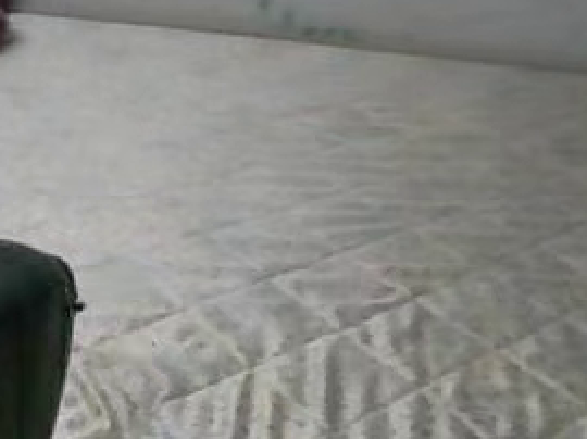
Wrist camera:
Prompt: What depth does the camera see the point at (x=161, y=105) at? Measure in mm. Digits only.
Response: 1136

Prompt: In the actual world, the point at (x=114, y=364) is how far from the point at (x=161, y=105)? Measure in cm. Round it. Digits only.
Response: 50

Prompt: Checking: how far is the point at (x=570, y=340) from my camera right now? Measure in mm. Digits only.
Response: 789

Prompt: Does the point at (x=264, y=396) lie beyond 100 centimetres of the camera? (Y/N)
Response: N

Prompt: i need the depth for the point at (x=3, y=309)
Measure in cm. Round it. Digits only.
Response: 8

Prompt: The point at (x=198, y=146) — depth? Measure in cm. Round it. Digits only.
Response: 105

